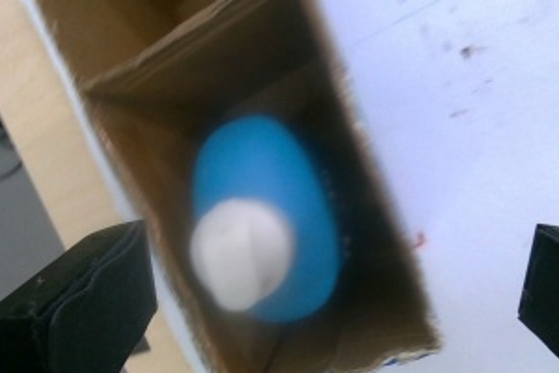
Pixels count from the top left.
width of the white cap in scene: 32mm.
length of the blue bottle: 80mm.
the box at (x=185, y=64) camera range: 175mm.
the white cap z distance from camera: 119mm.
